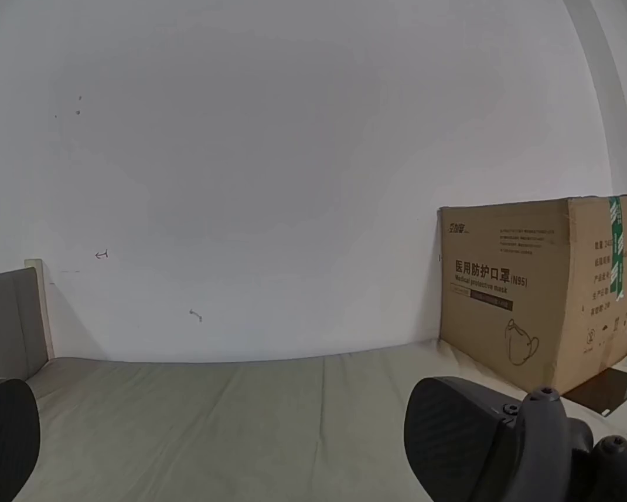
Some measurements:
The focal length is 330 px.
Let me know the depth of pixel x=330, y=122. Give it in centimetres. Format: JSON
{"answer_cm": 112.0}
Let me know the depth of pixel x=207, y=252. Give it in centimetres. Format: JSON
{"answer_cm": 107.0}
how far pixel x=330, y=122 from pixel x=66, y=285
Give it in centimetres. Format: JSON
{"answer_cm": 113.4}
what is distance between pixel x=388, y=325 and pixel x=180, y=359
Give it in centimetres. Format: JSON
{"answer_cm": 76.5}
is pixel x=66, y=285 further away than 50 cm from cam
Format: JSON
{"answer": true}
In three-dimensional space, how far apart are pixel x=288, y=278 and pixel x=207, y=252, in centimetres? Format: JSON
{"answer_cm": 28.8}
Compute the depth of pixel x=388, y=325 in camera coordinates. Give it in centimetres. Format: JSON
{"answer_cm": 122.6}
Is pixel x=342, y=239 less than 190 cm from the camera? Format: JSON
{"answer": true}
